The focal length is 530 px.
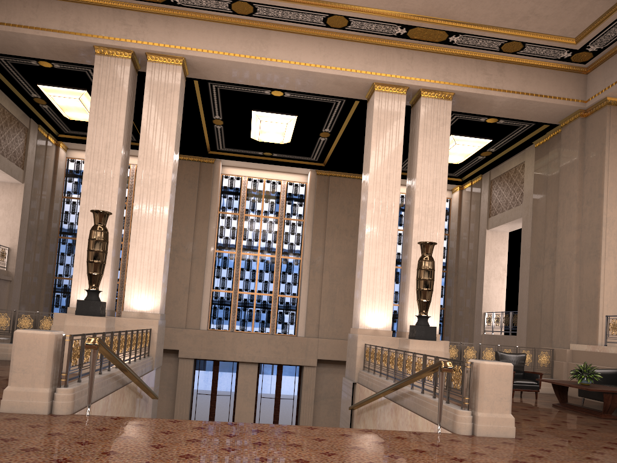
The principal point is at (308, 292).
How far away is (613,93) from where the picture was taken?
36.3 feet

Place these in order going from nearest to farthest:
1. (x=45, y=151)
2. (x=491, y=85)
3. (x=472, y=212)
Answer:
(x=491, y=85), (x=45, y=151), (x=472, y=212)

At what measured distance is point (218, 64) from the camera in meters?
11.1

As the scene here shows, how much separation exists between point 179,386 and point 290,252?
18.9 ft

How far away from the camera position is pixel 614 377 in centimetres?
956

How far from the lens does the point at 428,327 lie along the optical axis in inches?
383

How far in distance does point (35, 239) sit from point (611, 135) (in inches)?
610

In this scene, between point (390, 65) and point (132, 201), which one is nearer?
point (390, 65)

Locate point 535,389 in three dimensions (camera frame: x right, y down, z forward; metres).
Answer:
(4.26, 1.83, 9.97)

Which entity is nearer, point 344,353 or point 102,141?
point 102,141

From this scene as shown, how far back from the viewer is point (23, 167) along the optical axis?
1493 centimetres

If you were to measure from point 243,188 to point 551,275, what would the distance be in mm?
10310

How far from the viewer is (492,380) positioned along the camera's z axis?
5827 mm

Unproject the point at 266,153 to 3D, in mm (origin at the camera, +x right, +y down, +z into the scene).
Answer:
(-1370, -4482, 17120)

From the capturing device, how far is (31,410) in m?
5.20

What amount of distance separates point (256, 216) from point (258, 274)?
200cm

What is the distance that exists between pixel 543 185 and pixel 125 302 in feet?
34.4

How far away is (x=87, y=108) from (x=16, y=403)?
36.0ft

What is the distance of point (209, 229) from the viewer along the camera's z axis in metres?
17.5

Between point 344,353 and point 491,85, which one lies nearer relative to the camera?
point 491,85

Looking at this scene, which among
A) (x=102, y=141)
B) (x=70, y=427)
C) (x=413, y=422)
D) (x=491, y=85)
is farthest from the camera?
(x=491, y=85)

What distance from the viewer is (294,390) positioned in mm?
17726

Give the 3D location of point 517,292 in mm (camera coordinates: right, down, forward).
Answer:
(7654, 8, 19404)
